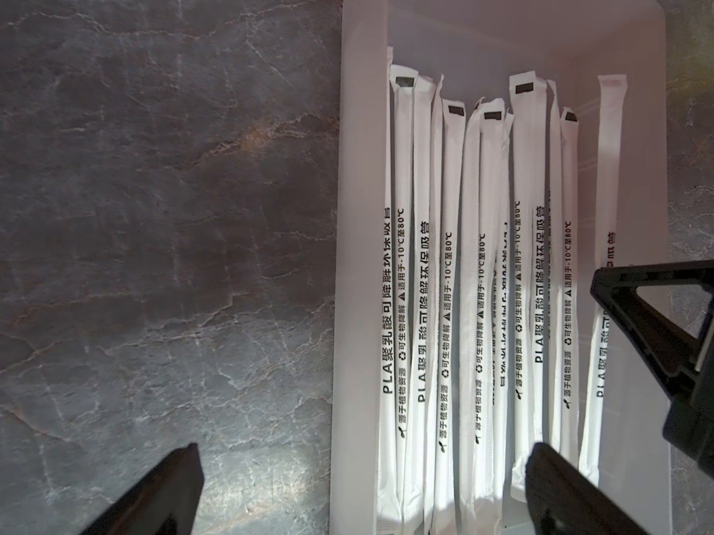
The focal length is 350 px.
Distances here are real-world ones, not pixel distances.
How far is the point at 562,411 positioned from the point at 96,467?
0.252 m

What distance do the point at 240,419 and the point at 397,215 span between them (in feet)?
0.405

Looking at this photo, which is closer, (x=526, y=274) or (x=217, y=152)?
(x=217, y=152)

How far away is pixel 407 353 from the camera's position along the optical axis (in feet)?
0.617

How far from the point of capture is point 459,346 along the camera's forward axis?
0.646ft

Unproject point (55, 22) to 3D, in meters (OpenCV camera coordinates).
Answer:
(-0.128, -0.097, 0.149)

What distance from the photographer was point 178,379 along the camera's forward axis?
0.161m

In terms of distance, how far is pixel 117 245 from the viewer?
0.155 metres

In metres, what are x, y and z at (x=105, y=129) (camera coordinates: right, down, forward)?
(-0.110, -0.057, 0.154)

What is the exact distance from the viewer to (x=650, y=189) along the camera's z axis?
19.7 centimetres

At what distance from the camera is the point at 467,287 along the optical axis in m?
0.199

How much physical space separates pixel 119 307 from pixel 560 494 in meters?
0.170

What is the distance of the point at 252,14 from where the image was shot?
0.577 feet

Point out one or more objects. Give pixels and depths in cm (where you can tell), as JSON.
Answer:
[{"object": "straws", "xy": [476, 278], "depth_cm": 20.0}, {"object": "box", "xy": [353, 278]}]

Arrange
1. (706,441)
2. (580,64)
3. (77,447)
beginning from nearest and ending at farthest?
(706,441)
(77,447)
(580,64)

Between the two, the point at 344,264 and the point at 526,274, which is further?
the point at 526,274

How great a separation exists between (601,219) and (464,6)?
14.7 centimetres

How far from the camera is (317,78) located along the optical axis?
0.186 meters
